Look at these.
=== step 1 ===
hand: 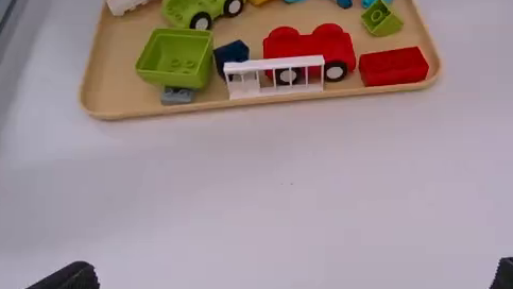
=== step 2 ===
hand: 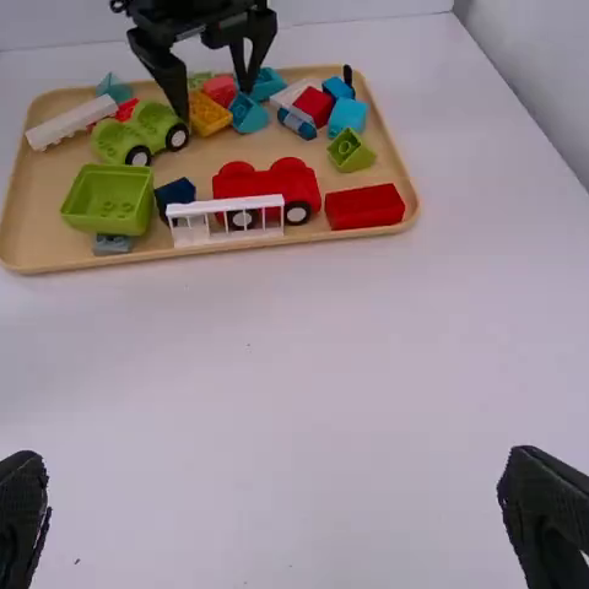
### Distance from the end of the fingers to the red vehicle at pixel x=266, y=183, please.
Roughly 14.2 inches.

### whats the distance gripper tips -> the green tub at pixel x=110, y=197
Roughly 15.0 inches.

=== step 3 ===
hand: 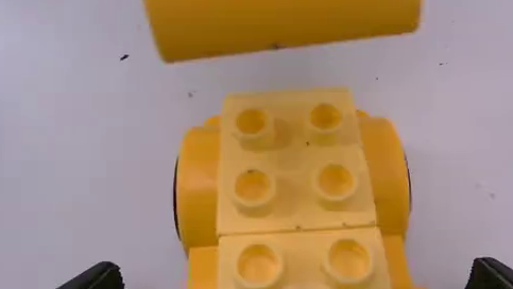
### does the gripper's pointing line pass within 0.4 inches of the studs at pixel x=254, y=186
No.

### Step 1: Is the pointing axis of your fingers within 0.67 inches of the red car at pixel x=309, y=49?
No.

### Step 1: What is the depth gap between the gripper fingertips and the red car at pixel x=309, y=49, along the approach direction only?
Roughly 13.9 inches.

